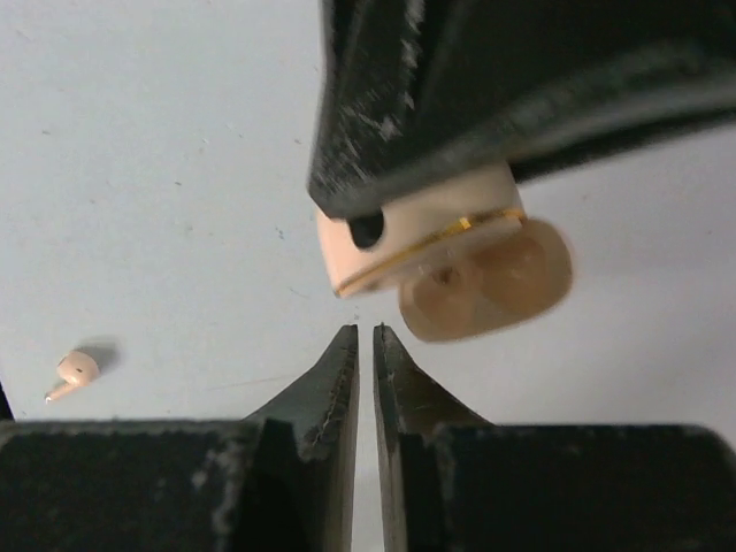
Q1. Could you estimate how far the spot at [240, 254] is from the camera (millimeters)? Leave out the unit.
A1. 259

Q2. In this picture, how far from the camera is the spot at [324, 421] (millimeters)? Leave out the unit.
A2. 77

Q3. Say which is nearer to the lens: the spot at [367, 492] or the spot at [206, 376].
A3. spot at [206, 376]

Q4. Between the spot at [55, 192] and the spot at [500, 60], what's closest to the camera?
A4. spot at [500, 60]

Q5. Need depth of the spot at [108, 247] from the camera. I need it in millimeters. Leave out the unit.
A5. 237

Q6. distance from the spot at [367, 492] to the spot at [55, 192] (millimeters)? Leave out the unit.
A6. 270

